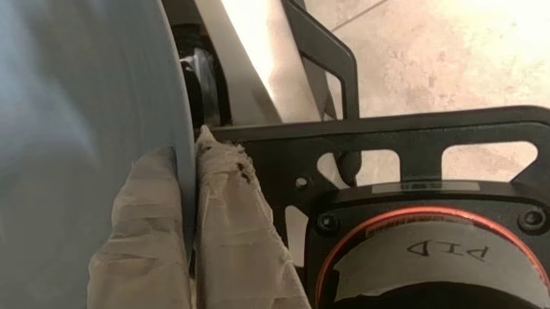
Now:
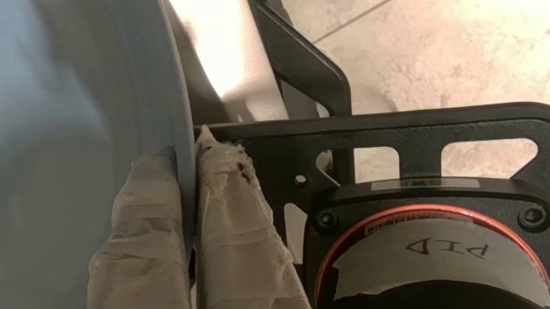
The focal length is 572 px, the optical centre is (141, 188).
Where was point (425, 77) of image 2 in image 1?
[417, 62]
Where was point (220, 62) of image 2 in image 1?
[259, 44]
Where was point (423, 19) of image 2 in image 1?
[413, 15]
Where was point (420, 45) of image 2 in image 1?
[412, 36]
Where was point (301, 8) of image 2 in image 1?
[316, 6]
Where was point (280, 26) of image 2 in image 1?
[306, 18]
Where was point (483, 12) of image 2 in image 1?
[462, 9]
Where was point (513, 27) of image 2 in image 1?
[486, 21]
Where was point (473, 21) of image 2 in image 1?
[454, 16]
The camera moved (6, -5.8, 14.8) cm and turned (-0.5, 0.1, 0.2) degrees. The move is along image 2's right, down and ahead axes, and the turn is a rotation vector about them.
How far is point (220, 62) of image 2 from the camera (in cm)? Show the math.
Same point in image 1: (259, 44)
Lens distortion: small
Without the rotation = (259, 44) rotated by (0.5, -0.1, -0.2) degrees = (258, 38)
Shift in x = 258 - 220 = 38 px
Pixels from centre = 258 - 141 = 117 px
Depth = (focal length · move right - pixels from centre · move ahead) / shift = (572 · 6 - 117 · 14.8) / 38 = (3432 - 1731.6) / 38 = 1700.4 / 38 = 44.7 cm
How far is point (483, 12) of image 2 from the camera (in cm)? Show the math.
Same point in image 1: (462, 9)
Lens distortion: small
Without the rotation = (462, 9) rotated by (0.5, -0.1, -0.2) degrees = (461, 3)
Shift in x = 461 - 483 = -22 px
Pixels from centre = 461 - 141 = 320 px
Depth = (focal length · move right - pixels from centre · move ahead) / shift = (572 · 6 - 320 · 14.8) / (-22) = (3432 - 4736) / (-22) = -1304 / (-22) = 59.3 cm
